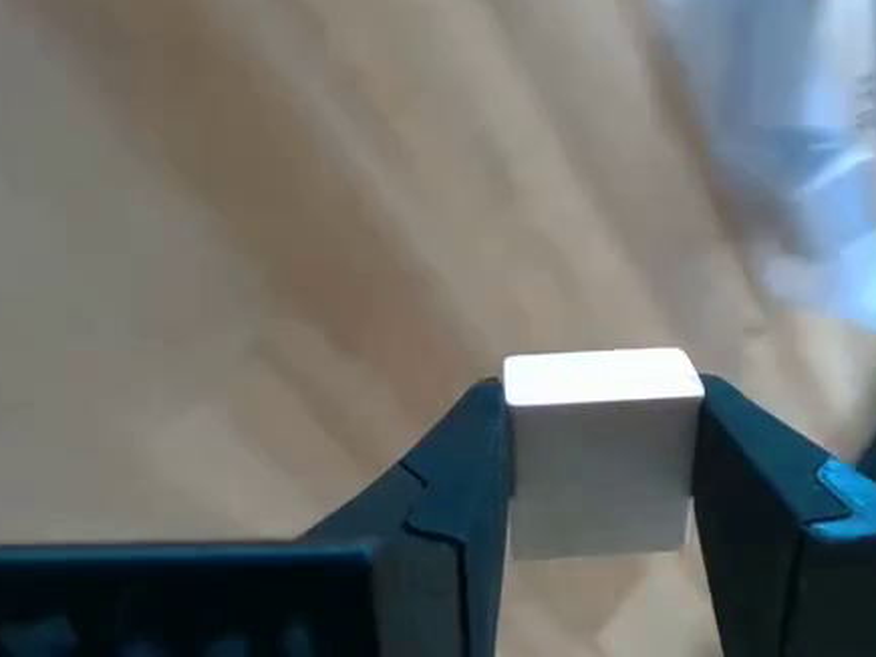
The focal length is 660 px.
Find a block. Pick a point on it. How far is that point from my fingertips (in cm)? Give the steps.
Where the fingertips would meet: pixel (593, 408), depth ≈ 10.9 cm
Block: pixel (605, 406), depth ≈ 9.5 cm
Forward = object depth - fingertip depth = 9.5 - 10.9 = -1.4 cm
Right of the fingertips ≈ 0.0 cm
Down from the fingertips ≈ -0.3 cm
Total distance = √(forward² + right² + down²) = √((-1.4)² + 0.0² + (-0.3)²) = 1.4 cm
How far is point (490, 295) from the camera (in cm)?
19.9
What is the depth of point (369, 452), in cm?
18.2
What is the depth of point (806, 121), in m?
0.285
